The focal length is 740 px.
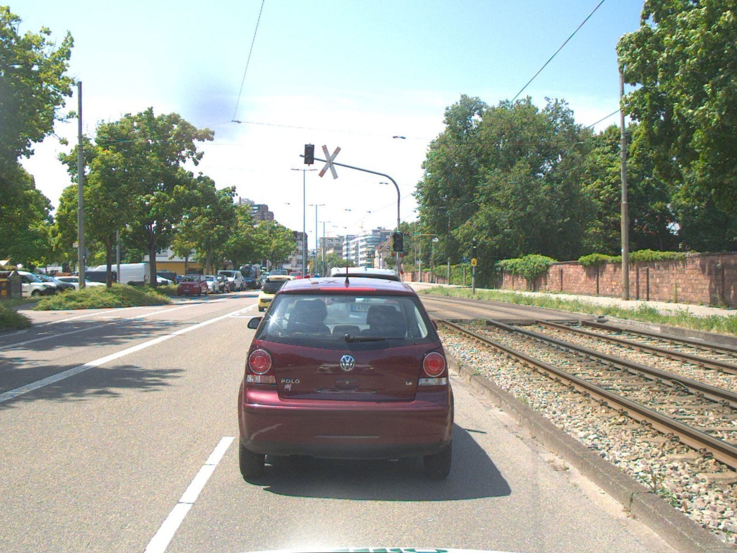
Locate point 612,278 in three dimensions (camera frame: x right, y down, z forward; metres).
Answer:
(13.09, 0.08, 40.32)

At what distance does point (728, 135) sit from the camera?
2417 centimetres

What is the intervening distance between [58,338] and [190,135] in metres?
33.1

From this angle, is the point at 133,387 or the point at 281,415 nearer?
the point at 281,415

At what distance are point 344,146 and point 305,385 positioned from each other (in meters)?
25.2

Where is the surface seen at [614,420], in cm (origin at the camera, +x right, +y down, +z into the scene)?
(270, 151, 827)

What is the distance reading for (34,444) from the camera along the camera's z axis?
647 centimetres

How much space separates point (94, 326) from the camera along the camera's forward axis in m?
22.9

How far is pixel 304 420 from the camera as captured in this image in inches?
201

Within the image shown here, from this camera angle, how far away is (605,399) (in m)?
9.28

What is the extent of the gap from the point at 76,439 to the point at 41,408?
1.83 m

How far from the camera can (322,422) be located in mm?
5093

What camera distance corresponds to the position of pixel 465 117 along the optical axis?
72.9 metres

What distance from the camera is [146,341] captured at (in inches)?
646

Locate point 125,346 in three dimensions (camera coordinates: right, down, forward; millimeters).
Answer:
(-4968, 1375, 15129)

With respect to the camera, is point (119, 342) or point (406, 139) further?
point (406, 139)

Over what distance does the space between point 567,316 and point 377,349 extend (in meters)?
21.5

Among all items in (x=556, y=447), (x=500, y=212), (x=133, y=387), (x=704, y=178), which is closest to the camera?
(x=556, y=447)

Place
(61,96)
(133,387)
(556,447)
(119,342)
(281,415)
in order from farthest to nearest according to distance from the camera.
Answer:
(61,96) > (119,342) > (133,387) > (556,447) > (281,415)

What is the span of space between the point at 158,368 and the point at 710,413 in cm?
795

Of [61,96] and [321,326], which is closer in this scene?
[321,326]

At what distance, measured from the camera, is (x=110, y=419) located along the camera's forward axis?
7.70 meters

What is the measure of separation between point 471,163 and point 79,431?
66360 mm
